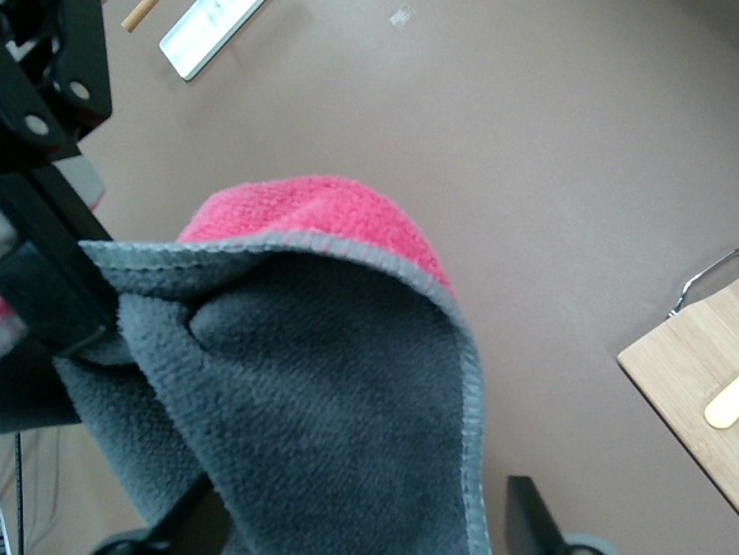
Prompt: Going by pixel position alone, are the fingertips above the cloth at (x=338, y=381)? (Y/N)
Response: N

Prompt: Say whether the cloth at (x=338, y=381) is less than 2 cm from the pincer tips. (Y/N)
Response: N

